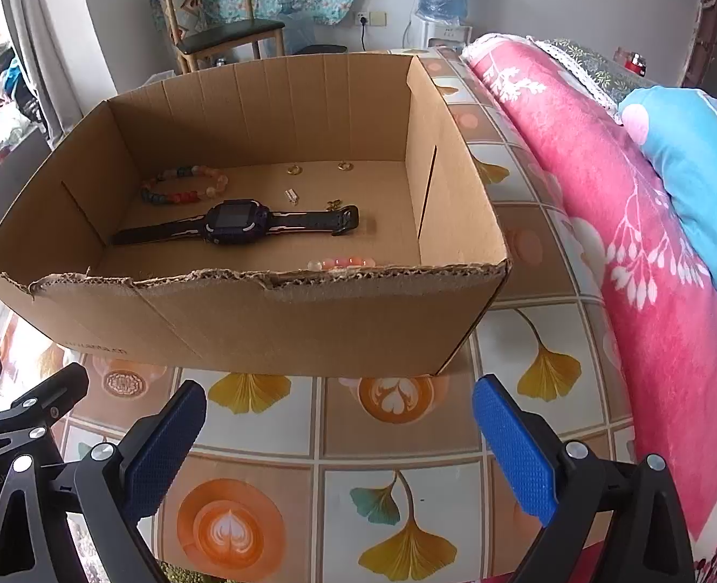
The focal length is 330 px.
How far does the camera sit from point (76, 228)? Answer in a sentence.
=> Point (76, 228) appears at a camera distance of 8.1 in.
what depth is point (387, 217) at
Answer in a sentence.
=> The depth of point (387, 217) is 10.5 in.
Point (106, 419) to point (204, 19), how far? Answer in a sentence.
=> Point (106, 419) and point (204, 19) sit about 75.0 in from each other.
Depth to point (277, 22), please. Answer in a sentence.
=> The range from the camera to point (277, 22) is 37.3 in.
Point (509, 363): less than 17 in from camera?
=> yes
